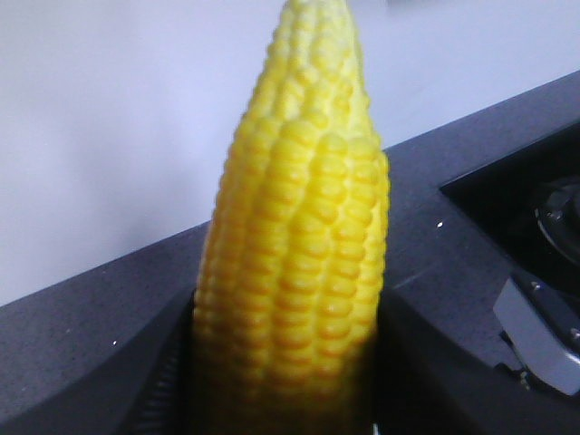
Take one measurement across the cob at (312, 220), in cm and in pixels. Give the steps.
True size ~ 3.8 cm
Edge pixels: (213, 212), (386, 226)
Apparent size = sqrt((386 - 213)**2 + (226 - 212)**2) = 174 px
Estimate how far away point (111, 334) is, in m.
0.507
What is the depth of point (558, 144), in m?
0.716
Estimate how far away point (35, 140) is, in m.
0.401
